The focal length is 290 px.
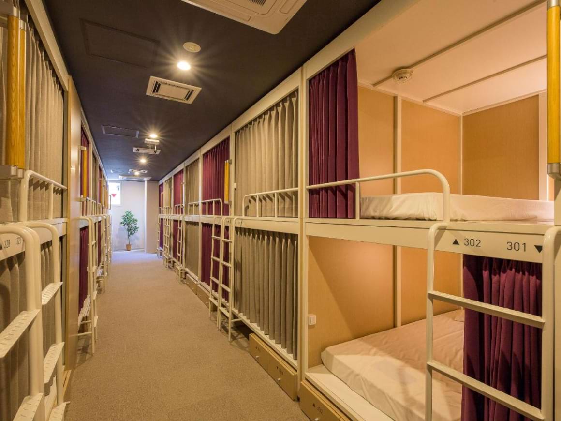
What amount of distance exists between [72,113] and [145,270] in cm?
567

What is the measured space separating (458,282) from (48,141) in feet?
14.0

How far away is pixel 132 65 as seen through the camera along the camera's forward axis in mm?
2395

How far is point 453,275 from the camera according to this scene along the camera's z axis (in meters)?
3.46

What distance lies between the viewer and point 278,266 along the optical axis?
2.74m

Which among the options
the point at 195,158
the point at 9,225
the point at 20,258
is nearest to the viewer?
the point at 9,225

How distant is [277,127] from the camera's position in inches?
112

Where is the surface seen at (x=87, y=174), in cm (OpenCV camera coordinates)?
(-256, -48, 381)

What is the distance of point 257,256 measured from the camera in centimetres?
315

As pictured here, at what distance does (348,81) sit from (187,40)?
118 cm

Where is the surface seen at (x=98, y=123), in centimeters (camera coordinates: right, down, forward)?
(-250, -120, 396)

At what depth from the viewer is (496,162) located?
318 cm

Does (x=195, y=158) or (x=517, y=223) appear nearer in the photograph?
(x=517, y=223)

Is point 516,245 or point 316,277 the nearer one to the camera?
point 516,245

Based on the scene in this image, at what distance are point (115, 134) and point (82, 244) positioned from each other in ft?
5.89

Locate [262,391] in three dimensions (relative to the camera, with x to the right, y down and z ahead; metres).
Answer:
(-0.15, 1.53, 2.43)

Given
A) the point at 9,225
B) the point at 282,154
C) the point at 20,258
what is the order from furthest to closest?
the point at 282,154, the point at 20,258, the point at 9,225

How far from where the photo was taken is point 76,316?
275 centimetres

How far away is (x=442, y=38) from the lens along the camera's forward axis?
2.07m

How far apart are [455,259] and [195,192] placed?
456 centimetres

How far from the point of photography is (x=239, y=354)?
306cm

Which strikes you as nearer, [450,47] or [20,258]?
[20,258]

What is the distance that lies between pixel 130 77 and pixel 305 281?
7.82 ft
